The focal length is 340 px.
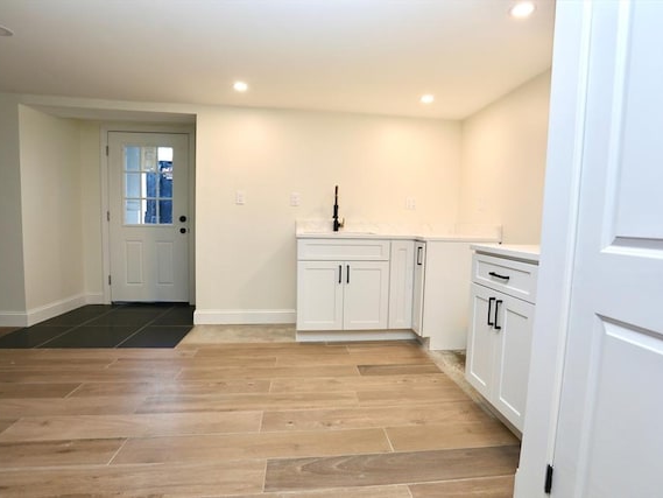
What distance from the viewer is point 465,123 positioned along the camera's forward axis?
3.35 metres

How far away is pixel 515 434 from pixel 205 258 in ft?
9.28

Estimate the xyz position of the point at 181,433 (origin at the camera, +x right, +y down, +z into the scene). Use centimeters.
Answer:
(-70, 86, 161)

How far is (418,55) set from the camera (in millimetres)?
2121

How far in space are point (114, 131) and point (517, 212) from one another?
422 centimetres

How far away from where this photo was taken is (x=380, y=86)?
2.64 metres

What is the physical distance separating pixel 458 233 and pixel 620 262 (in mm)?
2786

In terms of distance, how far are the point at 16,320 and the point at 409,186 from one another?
12.8ft

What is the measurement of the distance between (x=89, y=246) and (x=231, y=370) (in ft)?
9.43

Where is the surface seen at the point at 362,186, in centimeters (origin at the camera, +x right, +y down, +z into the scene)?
(32, -63, 340)

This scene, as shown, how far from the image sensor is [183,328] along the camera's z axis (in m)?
3.20

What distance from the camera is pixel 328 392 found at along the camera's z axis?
6.57 ft

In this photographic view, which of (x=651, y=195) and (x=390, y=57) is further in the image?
(x=390, y=57)

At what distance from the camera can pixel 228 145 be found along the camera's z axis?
3.27 m

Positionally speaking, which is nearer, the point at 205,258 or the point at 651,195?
the point at 651,195

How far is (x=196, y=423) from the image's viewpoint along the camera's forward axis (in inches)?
66.2

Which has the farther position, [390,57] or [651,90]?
[390,57]

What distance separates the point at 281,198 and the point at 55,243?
2.39 m

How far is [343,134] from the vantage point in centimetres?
335

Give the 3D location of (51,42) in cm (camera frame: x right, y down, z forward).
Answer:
(-170, -125, 212)

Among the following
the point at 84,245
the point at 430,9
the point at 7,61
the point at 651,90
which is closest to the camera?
the point at 651,90

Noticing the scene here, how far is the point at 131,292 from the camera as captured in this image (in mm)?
4084

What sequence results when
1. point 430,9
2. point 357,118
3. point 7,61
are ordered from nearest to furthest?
point 430,9 < point 7,61 < point 357,118
